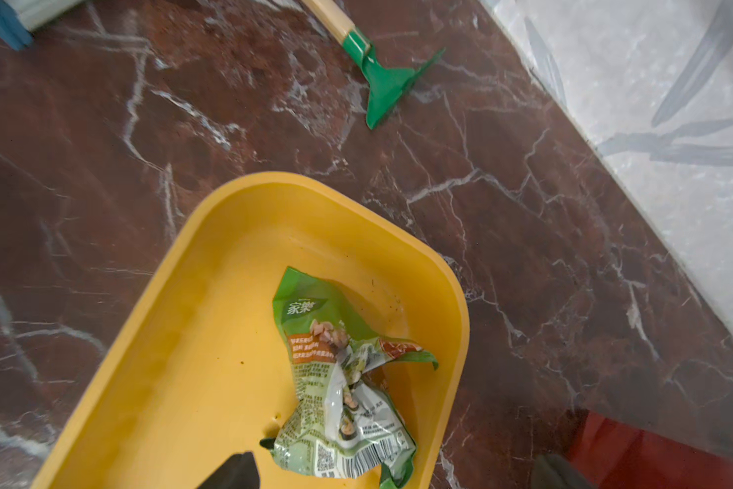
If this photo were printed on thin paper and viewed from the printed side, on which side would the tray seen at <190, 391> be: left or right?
Left
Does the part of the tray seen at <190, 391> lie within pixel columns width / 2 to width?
No
